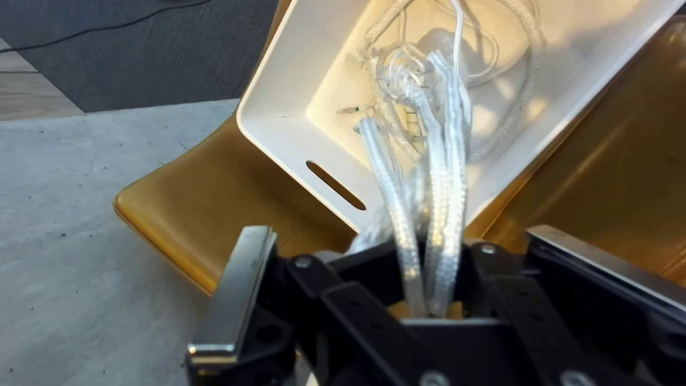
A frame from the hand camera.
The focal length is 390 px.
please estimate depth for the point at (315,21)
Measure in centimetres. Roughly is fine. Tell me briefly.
About 47 cm.

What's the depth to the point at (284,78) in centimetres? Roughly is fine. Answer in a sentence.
It's 50 cm away.

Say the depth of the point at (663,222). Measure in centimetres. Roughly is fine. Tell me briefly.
Close to 49 cm.

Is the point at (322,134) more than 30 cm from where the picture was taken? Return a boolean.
True

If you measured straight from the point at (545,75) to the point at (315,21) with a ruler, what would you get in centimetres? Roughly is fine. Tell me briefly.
roughly 29 cm

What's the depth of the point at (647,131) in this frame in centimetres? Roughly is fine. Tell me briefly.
Close to 47 cm.

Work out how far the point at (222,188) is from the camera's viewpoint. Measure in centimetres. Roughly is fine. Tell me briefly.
Around 51 cm.

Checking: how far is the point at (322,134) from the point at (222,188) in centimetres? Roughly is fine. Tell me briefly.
Roughly 18 cm in a straight line.

